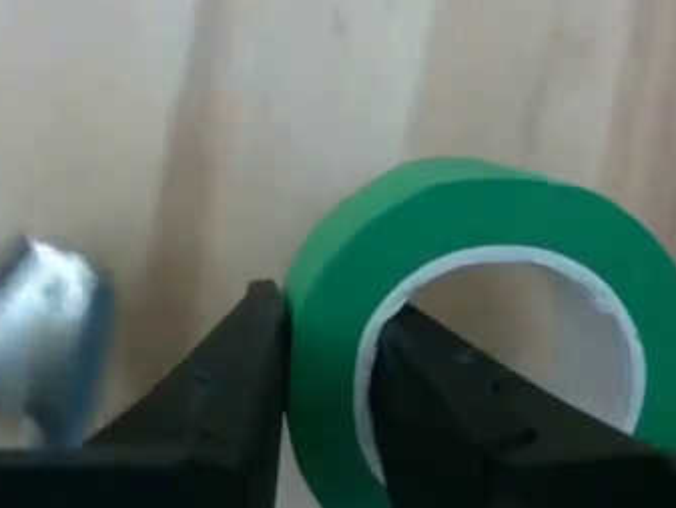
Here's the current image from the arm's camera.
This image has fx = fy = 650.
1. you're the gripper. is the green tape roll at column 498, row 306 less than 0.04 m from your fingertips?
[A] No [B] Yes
[A]
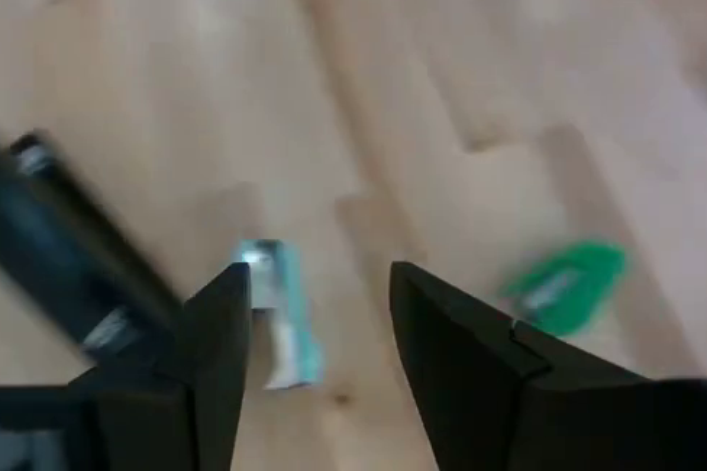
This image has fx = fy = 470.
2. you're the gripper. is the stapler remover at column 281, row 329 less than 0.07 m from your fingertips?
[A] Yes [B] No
[A]
